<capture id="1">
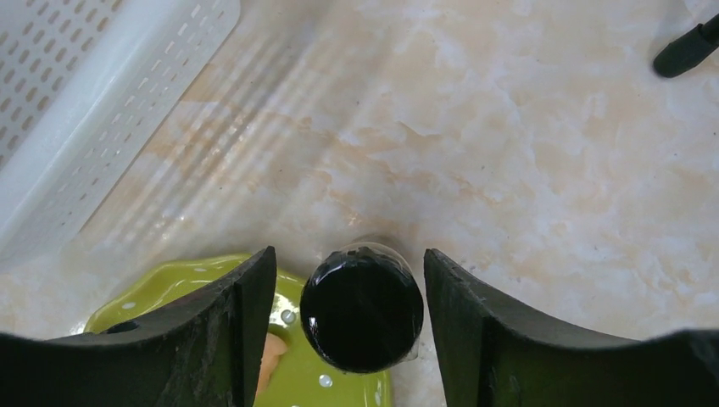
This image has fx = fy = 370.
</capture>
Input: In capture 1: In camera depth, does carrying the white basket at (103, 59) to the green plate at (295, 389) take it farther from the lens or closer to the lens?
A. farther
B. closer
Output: A
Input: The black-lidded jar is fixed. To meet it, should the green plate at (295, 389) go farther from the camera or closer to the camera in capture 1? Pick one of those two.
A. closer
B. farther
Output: A
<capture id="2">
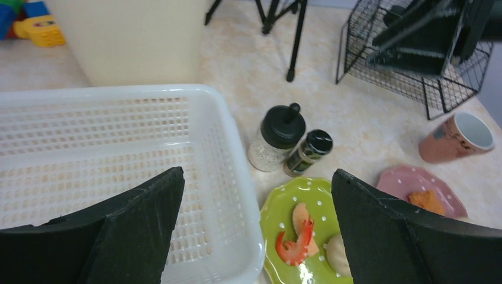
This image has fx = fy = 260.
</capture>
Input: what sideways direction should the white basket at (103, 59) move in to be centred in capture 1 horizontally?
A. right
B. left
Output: A
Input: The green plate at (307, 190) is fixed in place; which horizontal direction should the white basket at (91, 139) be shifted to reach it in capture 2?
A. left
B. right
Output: B
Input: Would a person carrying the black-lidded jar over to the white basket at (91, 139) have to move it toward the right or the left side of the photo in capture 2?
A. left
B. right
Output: A
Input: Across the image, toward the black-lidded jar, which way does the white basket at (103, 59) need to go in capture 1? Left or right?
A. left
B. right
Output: B
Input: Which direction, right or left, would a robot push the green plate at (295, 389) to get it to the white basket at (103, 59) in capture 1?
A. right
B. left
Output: B
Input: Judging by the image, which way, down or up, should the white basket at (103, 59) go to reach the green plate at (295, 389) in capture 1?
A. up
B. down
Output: B
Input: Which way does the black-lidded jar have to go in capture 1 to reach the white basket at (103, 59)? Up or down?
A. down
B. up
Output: B
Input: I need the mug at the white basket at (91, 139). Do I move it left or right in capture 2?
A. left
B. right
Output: A
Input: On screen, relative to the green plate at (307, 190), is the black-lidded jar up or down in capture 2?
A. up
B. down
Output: A
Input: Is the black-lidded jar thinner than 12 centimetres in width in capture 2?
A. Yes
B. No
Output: A
